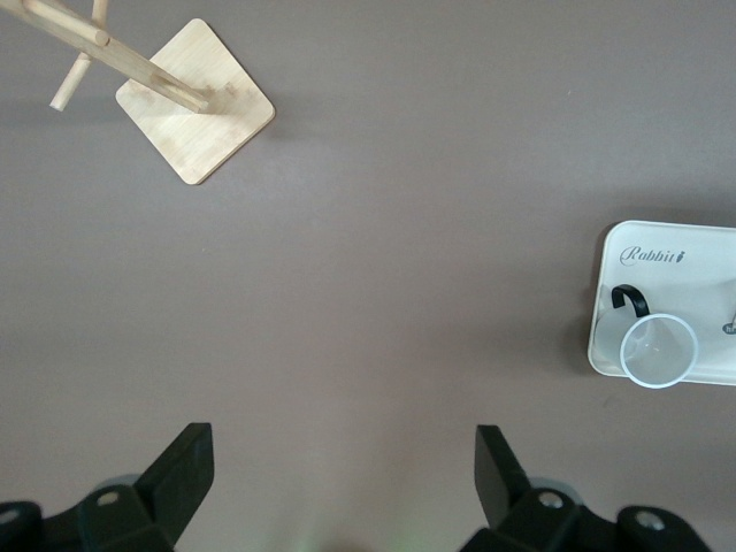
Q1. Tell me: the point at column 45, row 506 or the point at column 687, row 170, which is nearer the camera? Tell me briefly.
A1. the point at column 687, row 170

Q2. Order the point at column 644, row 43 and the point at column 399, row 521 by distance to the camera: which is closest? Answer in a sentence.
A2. The point at column 644, row 43 sits closer.

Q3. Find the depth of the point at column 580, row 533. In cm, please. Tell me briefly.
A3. About 9.7 centimeters from the camera.

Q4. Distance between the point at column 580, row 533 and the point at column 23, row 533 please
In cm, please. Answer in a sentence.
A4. It's about 12.1 centimeters.

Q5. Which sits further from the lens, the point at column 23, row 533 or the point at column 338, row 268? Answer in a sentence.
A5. The point at column 338, row 268, it's more distant.

